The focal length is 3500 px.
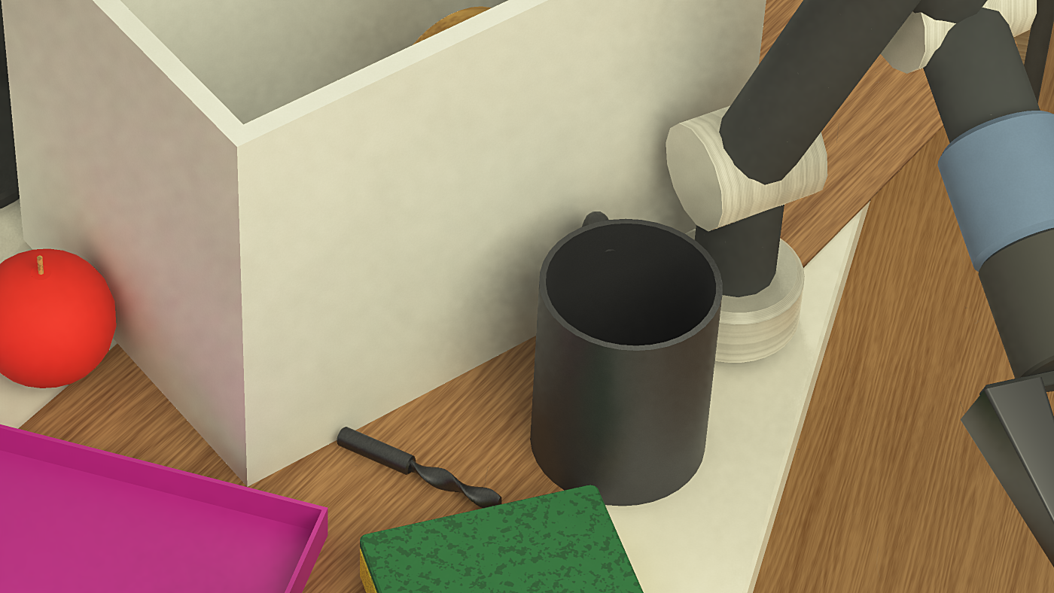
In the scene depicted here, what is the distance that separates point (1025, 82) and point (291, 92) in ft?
1.47

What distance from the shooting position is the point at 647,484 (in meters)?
1.63

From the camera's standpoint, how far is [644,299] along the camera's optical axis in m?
1.66

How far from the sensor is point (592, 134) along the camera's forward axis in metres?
1.64

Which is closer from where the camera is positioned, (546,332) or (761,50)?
(546,332)

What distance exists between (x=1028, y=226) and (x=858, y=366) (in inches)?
47.32

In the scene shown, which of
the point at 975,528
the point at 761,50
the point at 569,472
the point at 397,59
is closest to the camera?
the point at 397,59

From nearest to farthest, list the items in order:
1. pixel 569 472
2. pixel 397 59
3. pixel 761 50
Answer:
pixel 397 59
pixel 569 472
pixel 761 50

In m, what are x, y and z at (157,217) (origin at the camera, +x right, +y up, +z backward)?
(-0.168, 0.036, -1.590)

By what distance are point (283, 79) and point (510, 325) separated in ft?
0.63

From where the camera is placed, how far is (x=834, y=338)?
105.37 inches

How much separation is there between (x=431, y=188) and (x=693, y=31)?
0.15m

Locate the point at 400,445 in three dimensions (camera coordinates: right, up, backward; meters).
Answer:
(-0.060, -0.071, -1.663)

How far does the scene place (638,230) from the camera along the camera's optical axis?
1.62m

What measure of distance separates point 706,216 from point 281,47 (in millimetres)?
258

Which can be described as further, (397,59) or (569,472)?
(569,472)

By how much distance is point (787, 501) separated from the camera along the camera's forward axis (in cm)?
256.0

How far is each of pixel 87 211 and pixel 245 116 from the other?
0.15 metres

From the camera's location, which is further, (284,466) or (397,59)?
(284,466)

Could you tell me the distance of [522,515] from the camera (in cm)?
160.0

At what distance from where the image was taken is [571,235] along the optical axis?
63.54 inches

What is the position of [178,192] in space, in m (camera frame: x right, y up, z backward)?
(-0.155, 0.046, -1.558)

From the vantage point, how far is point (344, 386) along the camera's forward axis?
164.1cm
